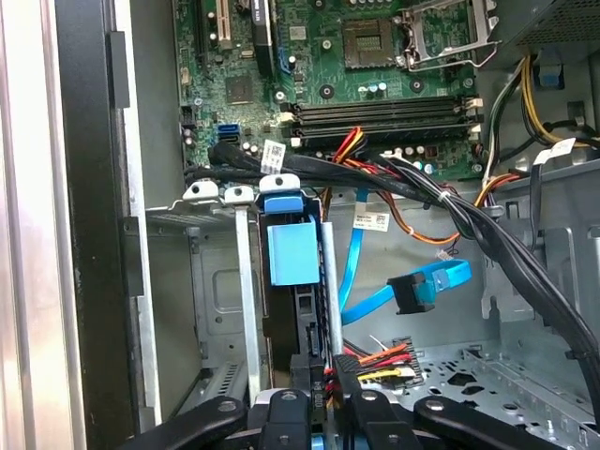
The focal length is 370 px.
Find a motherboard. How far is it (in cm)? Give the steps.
Pixel: (291, 72)
Opposite edges: (180, 90), (474, 90)
Size in the image = 474 - 180 = 294 px
Real size: about 24.3 cm
Depth = focal length * real size / size in the image = 370 * 24.3 / 294 = 30.6 cm
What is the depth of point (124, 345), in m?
0.141
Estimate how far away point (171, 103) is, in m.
0.277
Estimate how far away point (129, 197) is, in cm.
14.8
